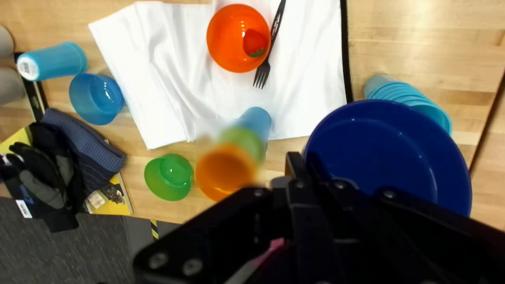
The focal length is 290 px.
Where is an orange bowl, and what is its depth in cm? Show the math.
Position in the image: (237, 18)
Edge pixels: (206, 38), (270, 38)
Span in the image = 270 − 206 = 64 px
Physical span ≈ 11.6 cm
Distance from the camera = focal length × physical span ÷ span in the image = 290 × 11.6 ÷ 64 = 52.6 cm
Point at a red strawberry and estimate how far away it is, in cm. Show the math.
Position in the image: (255, 40)
Edge pixels: (255, 30), (255, 56)
Span in the image = 56 − 30 = 26 px
Physical span ≈ 4.6 cm
Distance from the camera = focal length × physical span ÷ span in the image = 290 × 4.6 ÷ 26 = 51.3 cm
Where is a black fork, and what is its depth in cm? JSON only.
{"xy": [263, 69], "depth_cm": 57.0}
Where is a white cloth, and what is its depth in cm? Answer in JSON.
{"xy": [181, 91], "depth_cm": 61.9}
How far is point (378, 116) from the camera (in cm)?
20.6
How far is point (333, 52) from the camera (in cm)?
53.7
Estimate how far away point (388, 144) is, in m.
0.21
